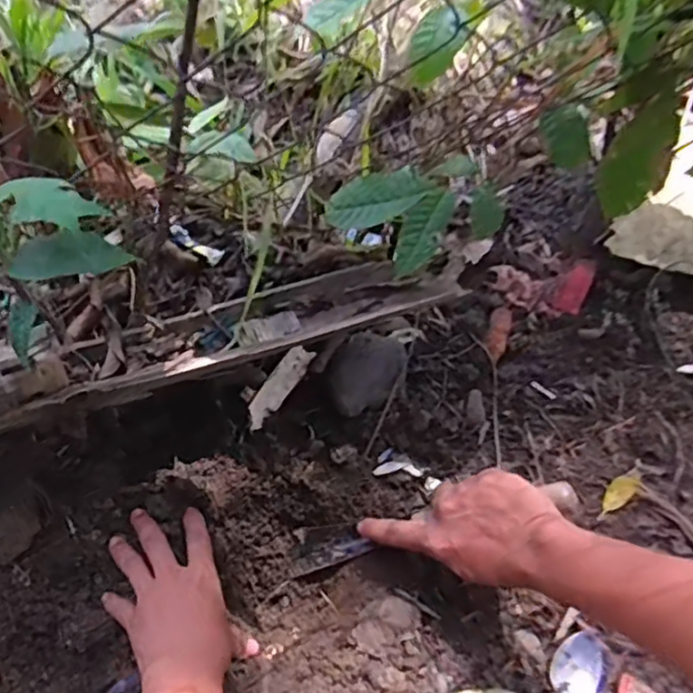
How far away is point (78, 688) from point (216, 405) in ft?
0.827

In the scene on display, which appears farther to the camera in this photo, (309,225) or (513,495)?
(309,225)

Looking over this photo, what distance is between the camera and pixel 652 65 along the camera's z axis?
0.527 m

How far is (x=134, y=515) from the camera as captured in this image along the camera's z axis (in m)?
0.514

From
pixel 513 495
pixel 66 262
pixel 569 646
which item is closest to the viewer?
pixel 66 262

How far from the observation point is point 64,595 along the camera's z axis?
0.481 meters

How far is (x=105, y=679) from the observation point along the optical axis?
46.4 centimetres

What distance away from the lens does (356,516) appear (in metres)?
0.556

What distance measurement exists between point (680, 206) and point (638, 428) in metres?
0.279

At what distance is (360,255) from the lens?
62.0 cm

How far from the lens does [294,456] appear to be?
57.7 centimetres

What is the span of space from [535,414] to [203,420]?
31.6 centimetres

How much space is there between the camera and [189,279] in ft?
1.865

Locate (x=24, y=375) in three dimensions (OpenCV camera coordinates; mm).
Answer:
(-228, 21, 438)

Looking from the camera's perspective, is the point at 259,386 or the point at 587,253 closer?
the point at 259,386

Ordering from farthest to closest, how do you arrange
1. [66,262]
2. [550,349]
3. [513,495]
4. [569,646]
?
[550,349] > [569,646] > [513,495] > [66,262]

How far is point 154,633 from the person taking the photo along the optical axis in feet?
1.376

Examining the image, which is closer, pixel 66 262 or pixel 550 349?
pixel 66 262

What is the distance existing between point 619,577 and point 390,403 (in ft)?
0.858

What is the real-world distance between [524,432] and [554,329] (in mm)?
135

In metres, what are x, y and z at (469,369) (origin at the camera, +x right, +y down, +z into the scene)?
(0.119, 0.026, 0.670)

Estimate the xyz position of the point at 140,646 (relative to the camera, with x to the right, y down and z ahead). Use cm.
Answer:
(-14.4, 21.0, 42.4)

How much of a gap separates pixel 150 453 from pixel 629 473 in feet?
1.407
